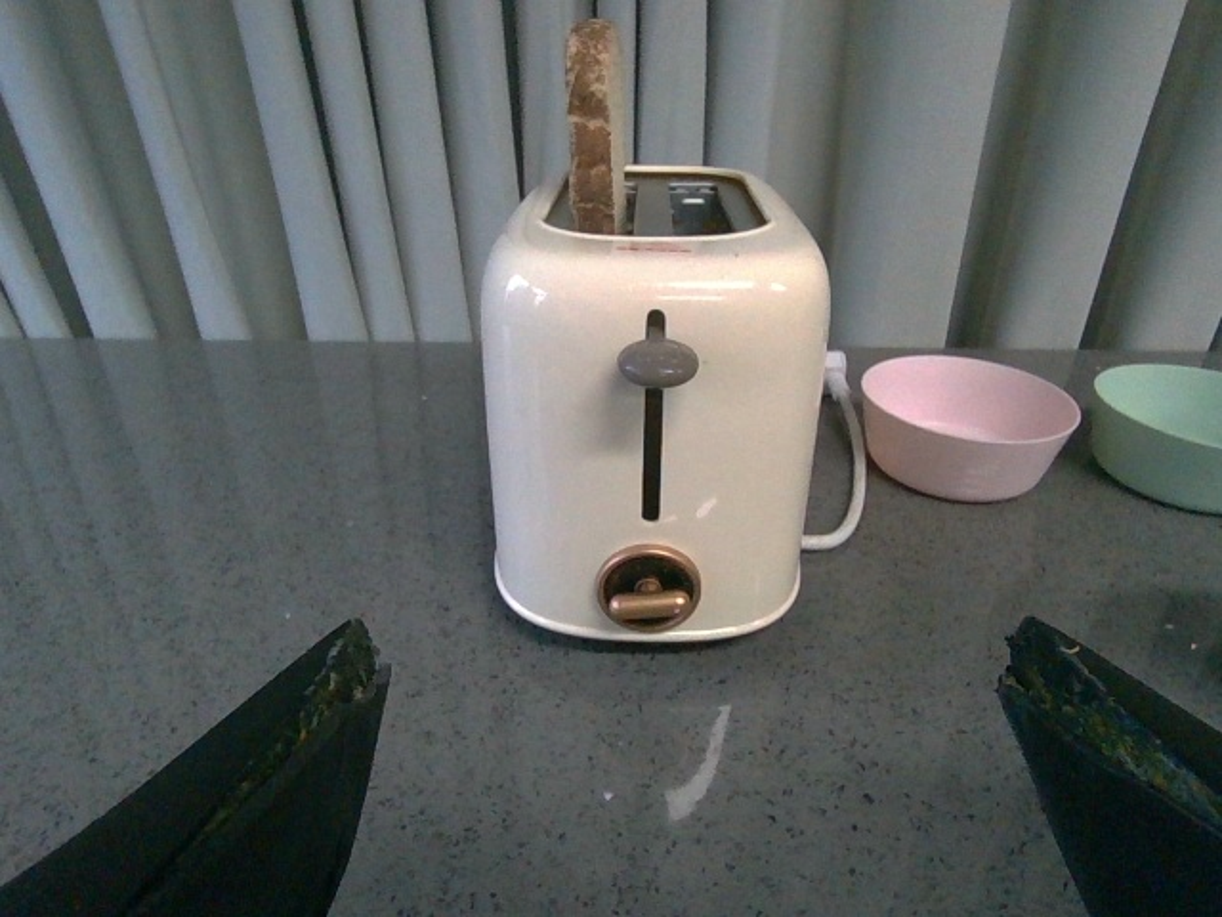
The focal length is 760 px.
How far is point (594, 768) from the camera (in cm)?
26.3
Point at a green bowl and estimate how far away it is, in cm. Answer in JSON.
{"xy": [1177, 472], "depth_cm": 40.0}
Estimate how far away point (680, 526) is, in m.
0.272
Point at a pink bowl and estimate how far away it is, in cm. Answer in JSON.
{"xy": [969, 419], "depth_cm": 48.3}
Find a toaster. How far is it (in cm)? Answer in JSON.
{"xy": [655, 354], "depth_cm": 22.1}
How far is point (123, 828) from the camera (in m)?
0.064
